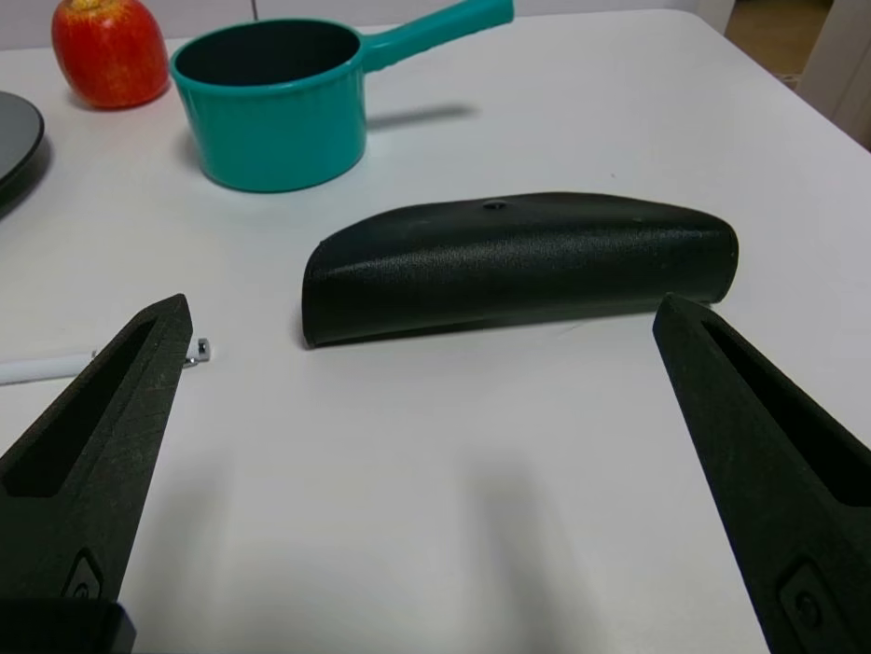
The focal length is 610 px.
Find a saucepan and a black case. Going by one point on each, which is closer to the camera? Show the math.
Saucepan: at (286, 99), depth ≈ 31.1 cm
Black case: at (440, 264), depth ≈ 23.7 cm
Comparison: 23.7 < 31.1
Closer to the camera: black case
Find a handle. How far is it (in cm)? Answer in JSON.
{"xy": [386, 45], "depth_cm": 34.5}
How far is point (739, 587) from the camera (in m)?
0.172
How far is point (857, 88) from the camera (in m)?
0.997
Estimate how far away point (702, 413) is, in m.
0.107
